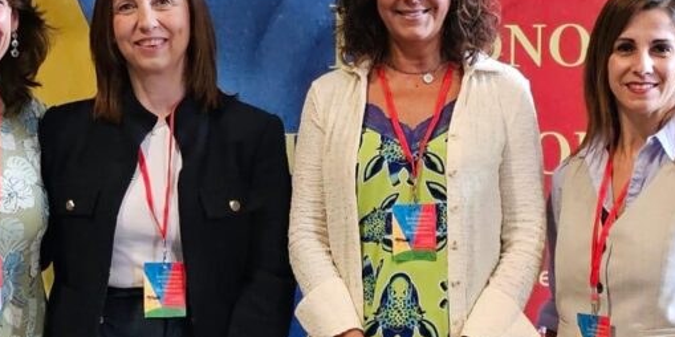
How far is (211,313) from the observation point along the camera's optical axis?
229 cm

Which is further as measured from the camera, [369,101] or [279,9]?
[279,9]

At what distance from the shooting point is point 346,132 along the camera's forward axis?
2.23 m

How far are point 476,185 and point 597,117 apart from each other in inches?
12.7

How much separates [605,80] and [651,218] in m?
0.32

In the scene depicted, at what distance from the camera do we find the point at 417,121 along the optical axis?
87.9 inches

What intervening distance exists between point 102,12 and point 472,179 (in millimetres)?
905

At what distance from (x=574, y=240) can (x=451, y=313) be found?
0.31 meters

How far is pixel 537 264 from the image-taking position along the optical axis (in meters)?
2.24

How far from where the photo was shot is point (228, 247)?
2.32 meters

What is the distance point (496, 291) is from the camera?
217cm

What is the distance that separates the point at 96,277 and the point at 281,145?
52cm

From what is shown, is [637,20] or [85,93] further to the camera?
[85,93]

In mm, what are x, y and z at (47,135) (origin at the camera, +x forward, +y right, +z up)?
(2413, -670, 75)

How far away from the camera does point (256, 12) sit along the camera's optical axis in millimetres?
3153

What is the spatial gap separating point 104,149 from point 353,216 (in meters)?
0.59

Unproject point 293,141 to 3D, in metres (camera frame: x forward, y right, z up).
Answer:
(3.23, -0.13, 0.08)

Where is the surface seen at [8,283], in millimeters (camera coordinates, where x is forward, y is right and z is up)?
(2252, -707, -247)

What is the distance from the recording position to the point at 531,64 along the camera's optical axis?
10.2 ft

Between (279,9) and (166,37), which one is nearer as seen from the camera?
(166,37)

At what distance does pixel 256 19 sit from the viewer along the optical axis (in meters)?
3.15
